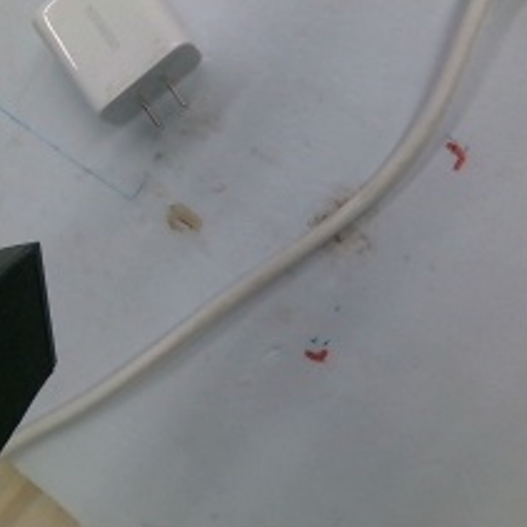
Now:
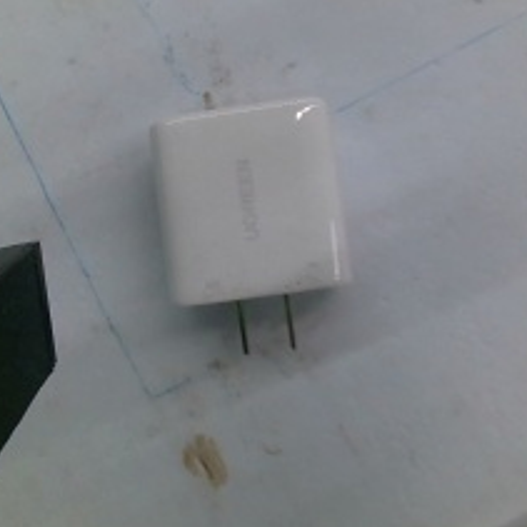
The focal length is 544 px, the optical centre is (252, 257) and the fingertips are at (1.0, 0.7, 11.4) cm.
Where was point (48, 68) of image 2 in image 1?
out of view
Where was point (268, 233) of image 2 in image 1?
[123, 39]
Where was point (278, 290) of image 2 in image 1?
[147, 68]
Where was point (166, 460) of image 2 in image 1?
[160, 232]
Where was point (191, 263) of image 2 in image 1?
[91, 83]
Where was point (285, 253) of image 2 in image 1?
[139, 44]
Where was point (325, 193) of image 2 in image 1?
out of view
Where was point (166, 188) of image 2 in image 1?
[59, 53]
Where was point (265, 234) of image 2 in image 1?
[122, 41]
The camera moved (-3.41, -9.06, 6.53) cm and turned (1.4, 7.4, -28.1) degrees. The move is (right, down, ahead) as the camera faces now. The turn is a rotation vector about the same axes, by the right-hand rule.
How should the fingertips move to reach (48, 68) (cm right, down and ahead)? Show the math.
In image 1: out of view, so can't triangulate
Depth: about 16.7 cm
Right of the camera = (x - centre x) * depth / focal length = (48 - 252) * 16.7 / 544 = -6.3 cm
Down from the camera = (y - centre y) * depth / focal length = (68 - 257) * 16.7 / 544 = -5.8 cm
From the fingertips = (right, down, depth) - fingertips = (-6.3, -5.8, 16.7) - (1.0, 0.7, 11.4) = (-7.3, -6.5, 5.3) cm
Between the fingers? no
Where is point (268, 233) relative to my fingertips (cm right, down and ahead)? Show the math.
In image 1: (123, 39)
Lens distortion: small
With the camera's turn undone = (123, 39) rotated by (-1.4, -7.4, 28.1) degrees = (170, -4)
Disparity in y = -4 - 233 = -237 px
Pixels from centre = -4 - 257 = -261 px
Depth = (focal length * move down - pixels from centre * move ahead) / disparity = (544 * (-9.06) - (-261) * 6.53) / (-237) = (-4928.64 - (-1704.33)) / (-237) = -3224.31 / (-237) = 13.6 cm
Right of the camera = (x - centre x) * depth / focal length = (268 - 252) * 13.6 / 544 = 0.4 cm
Down from the camera = (y - centre y) * depth / focal length = (233 - 257) * 13.6 / 544 = -0.6 cm
From the fingertips = (right, down, depth) - fingertips = (0.4, -0.6, 13.6) - (1.0, 0.7, 11.4) = (-0.6, -1.3, 2.2) cm
Between the fingers? no
